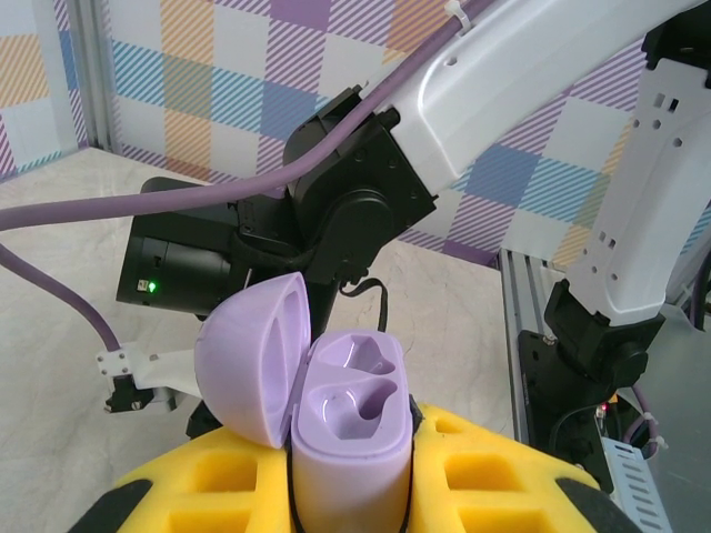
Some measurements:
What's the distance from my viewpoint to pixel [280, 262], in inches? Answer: Approximately 9.0 inches.
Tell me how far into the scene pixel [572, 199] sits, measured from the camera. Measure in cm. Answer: It's roughly 66.7 centimeters from the lens.
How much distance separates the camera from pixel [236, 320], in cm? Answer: Roughly 6.9 centimeters.
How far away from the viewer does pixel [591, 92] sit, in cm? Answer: Around 58.7 centimeters.
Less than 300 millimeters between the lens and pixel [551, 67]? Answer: yes
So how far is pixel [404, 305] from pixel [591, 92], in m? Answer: It's about 0.388 meters.
